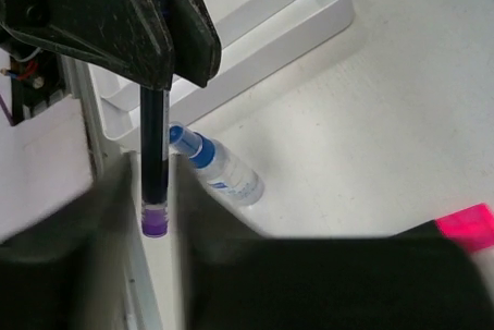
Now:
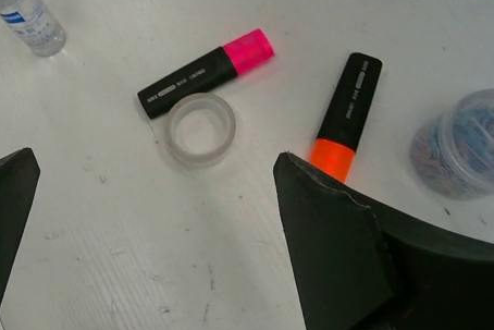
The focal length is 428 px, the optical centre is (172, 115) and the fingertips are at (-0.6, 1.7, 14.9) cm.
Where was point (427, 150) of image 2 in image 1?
out of view
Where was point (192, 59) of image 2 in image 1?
[399, 230]
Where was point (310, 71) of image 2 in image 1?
out of view
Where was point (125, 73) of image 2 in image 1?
[323, 233]
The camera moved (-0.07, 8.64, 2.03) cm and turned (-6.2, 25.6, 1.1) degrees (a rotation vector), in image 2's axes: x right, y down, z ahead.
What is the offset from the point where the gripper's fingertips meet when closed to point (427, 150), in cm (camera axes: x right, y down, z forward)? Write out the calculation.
Same point in image 1: out of view, so can't triangulate
Depth by eye ≈ 27.2 cm
Right of the camera ≈ 16.4 cm
Down from the camera ≈ 2.3 cm
Offset = (right, down, depth) − fingertips = (16.4, 2.3, 27.2) − (-0.6, 1.7, 14.9) = (17.0, 0.6, 12.3) cm
Between the fingers? no
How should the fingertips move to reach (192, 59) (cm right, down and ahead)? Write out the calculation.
Same point in image 1: (399, 230)
Lens distortion: small
With the camera's turn undone = (399, 230) rotated by (6.2, -25.6, -1.1) degrees = (189, 169)
Disparity in y = 169 − 59 = 110 px
Pixels from centre = 169 − 115 = 54 px
Depth = (focal length × move down − pixels from centre × move ahead) / disparity = (428 × 8.64 − 54 × 2.03) / 110 = (3697.92 − 109.62) / 110 = 3588.3 / 110 = 32.6 cm
Right of the camera = (x − centre x) × depth / focal length = (192 − 172) × 32.6 / 428 = 1.5 cm
Down from the camera = (y − centre y) × depth / focal length = (59 − 115) × 32.6 / 428 = -4.3 cm
Offset = (right, down, depth) − fingertips = (1.5, -4.3, 32.6) − (-0.6, 1.7, 14.9) = (2.1, -6.0, 17.7) cm
Between the fingers? no
